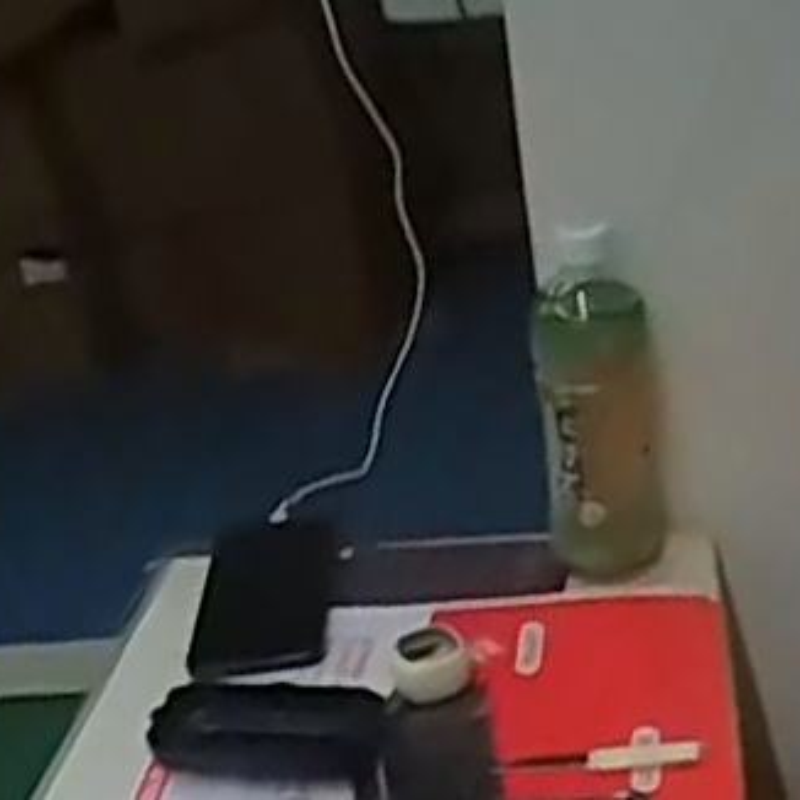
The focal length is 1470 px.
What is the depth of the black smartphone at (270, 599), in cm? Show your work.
Edge pixels: (261, 522), (261, 673)
Real span parallel to the image plane: about 8.7 cm
Apparent span = 673 - 522 = 151 px
Depth = focal length * real span / apparent span = 1470 * 8.7 / 151 = 84.7 cm
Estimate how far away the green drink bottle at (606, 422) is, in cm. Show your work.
Edge pixels: (578, 225), (615, 580)
Real span parallel to the image plane: about 20.0 cm
Apparent span = sqrt((615 - 578)^2 + (580 - 225)^2) = 357 px
Depth = focal length * real span / apparent span = 1470 * 20.0 / 357 = 82.4 cm
